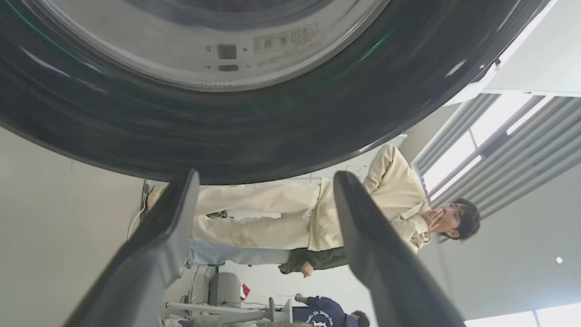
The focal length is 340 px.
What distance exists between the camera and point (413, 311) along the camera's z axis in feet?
0.206

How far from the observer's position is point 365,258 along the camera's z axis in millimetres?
81

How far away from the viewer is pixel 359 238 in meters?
0.082

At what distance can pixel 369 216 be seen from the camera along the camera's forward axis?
84 mm

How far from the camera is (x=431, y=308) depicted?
63 mm

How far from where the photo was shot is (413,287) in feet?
0.220

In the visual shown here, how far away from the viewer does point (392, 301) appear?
6.6 centimetres
